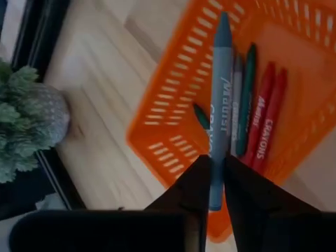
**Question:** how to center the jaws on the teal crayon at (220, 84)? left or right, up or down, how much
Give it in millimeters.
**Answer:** left 2mm; up 40mm

